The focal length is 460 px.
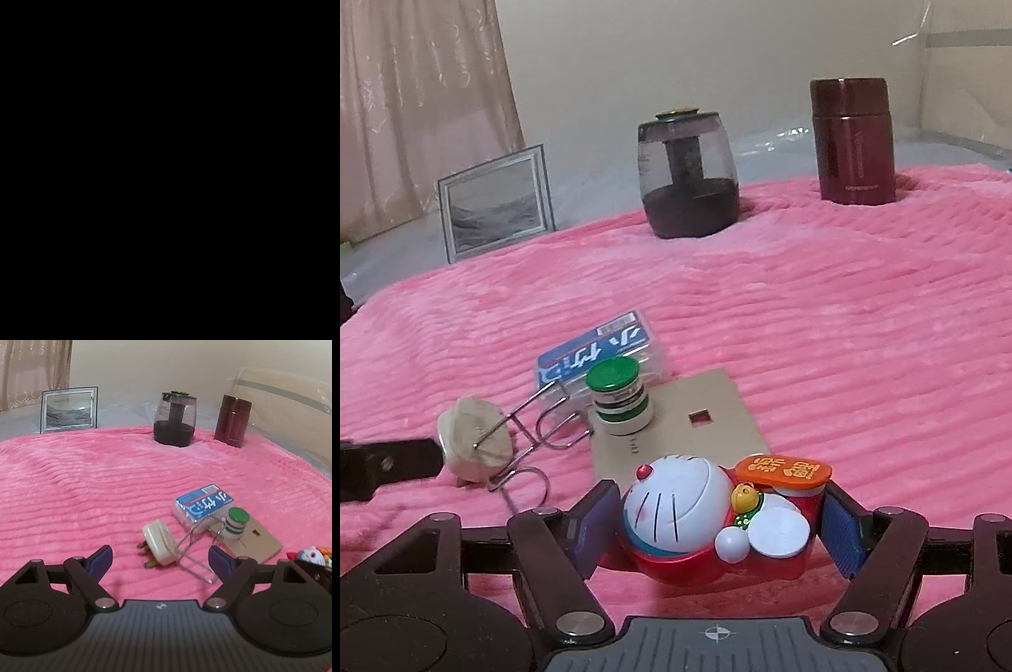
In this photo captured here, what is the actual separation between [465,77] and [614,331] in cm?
205.7

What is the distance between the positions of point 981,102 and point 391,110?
2.32 m

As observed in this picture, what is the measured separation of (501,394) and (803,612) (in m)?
0.27

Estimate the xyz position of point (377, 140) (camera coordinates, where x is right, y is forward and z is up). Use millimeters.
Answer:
(-1441, 1771, 957)

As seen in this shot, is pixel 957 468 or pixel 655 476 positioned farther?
pixel 957 468

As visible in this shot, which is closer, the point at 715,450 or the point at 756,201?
the point at 715,450

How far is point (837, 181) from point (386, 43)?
2.21 metres

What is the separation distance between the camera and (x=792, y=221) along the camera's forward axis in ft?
1.77

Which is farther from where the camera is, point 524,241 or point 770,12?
point 770,12

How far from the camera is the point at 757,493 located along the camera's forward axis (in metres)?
0.12

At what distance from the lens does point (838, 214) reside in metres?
0.54

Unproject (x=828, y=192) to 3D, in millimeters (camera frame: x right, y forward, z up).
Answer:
(211, 613, 206)

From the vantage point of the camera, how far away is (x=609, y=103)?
47.52 inches

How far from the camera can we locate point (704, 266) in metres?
0.45

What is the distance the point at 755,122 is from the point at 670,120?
849 mm

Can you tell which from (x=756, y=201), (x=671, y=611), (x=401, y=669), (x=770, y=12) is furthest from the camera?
(x=770, y=12)

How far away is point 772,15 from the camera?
3.666 ft

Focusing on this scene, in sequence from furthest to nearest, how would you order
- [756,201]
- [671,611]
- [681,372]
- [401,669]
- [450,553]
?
[756,201], [681,372], [671,611], [450,553], [401,669]

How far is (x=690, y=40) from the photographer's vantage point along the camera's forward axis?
1.14 m

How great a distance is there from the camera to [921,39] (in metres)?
1.14

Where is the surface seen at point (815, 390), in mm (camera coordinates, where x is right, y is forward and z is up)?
(81, 266, -32)

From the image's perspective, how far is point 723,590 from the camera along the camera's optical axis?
0.17 m

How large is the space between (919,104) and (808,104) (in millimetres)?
400
